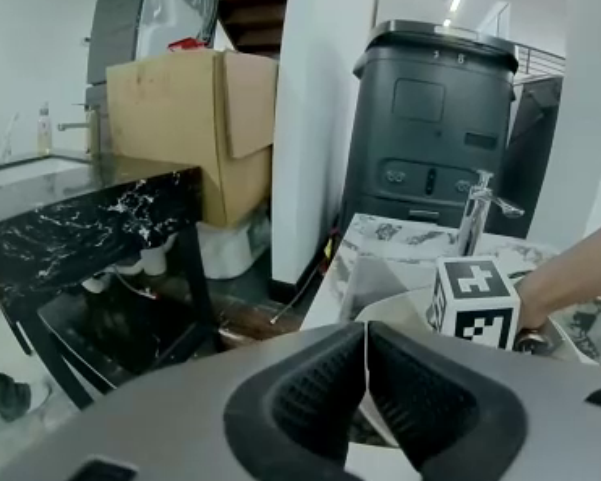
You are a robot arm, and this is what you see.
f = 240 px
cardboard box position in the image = 188,125
